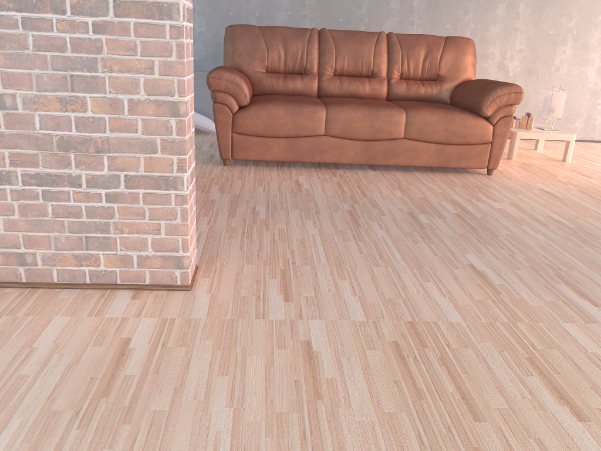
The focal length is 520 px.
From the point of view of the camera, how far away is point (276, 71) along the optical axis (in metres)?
4.15

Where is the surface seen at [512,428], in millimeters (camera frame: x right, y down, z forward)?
(509, 487, 1251)

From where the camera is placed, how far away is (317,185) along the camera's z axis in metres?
3.30

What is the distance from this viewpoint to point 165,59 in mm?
1584

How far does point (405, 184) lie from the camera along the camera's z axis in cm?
343

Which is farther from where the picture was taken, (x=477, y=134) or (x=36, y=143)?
(x=477, y=134)

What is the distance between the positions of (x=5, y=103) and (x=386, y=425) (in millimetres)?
1442

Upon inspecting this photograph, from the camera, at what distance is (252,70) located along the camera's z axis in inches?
161

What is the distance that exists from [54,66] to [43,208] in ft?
1.51

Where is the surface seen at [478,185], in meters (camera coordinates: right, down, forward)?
(1.19, -0.27, 3.50)

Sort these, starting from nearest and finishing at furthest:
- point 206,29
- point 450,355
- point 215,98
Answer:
point 450,355
point 215,98
point 206,29

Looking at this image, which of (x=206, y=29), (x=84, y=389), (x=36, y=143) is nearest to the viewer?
(x=84, y=389)

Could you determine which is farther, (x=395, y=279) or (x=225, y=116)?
(x=225, y=116)

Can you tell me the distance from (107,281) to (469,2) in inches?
181

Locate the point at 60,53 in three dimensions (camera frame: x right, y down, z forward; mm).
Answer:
(-719, -516, 1558)

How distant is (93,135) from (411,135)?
248 cm

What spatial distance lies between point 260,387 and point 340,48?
3.34 m

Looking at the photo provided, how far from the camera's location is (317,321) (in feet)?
5.52

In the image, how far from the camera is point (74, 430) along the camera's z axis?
1170 mm

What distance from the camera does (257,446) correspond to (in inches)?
45.4

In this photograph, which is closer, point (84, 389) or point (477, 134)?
point (84, 389)

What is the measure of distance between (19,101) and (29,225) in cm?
41

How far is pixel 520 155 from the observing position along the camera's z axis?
182 inches
